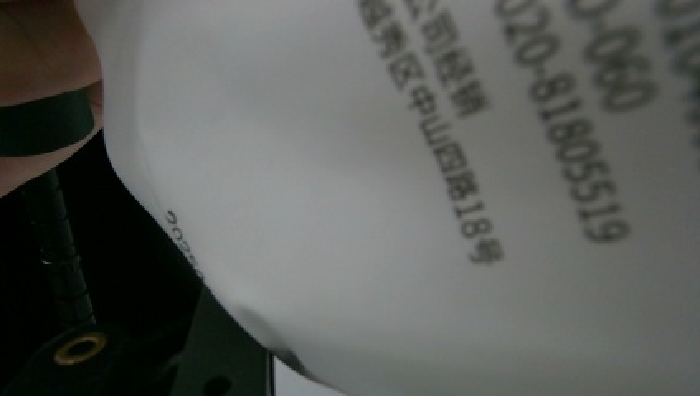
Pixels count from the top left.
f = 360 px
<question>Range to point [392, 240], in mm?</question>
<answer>Estimated at 56 mm.</answer>
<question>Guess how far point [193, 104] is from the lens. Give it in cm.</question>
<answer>Estimated at 6.5 cm.</answer>
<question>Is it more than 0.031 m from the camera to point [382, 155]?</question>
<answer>yes</answer>
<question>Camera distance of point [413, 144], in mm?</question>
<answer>Its depth is about 50 mm.</answer>
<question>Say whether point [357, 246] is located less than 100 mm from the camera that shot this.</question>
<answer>yes</answer>
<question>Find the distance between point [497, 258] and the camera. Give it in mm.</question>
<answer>That's 50 mm.</answer>
